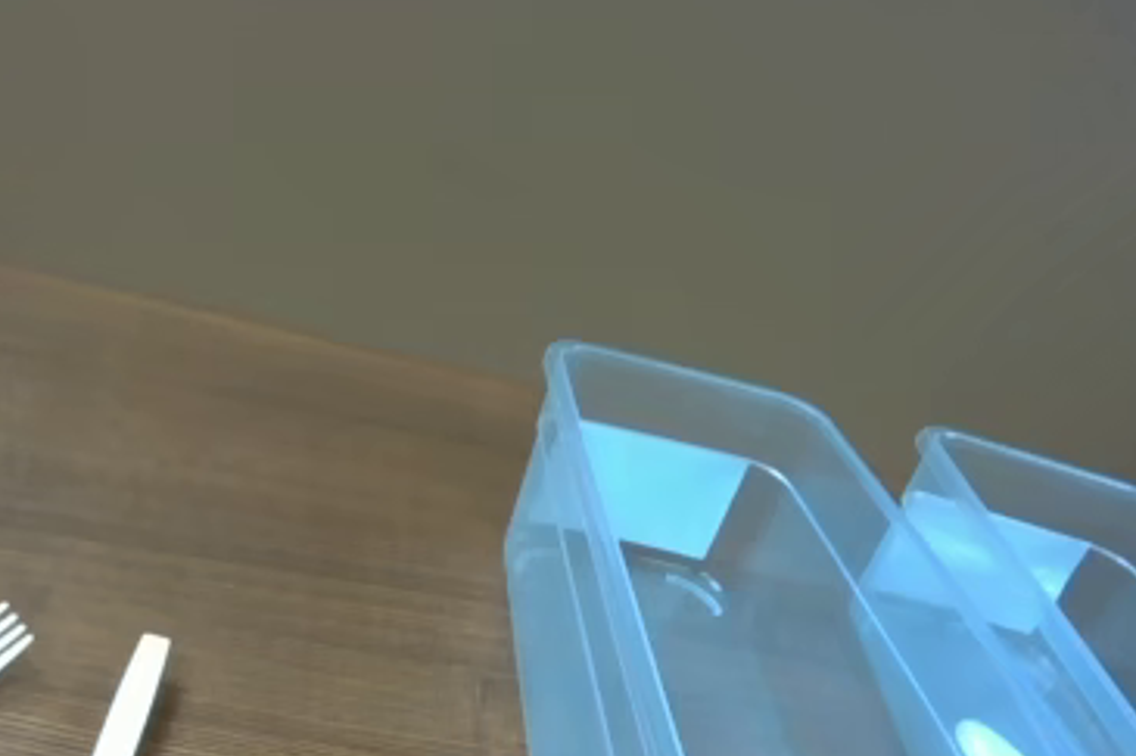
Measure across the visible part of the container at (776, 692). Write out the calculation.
True span ≈ 15.9 cm
Edges: (526, 730), (1014, 669)
Span in the image = √((1014 - 526)² + (730 - 669)²) = 492 px
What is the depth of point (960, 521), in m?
0.42
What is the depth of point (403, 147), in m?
0.55
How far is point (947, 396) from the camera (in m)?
0.64
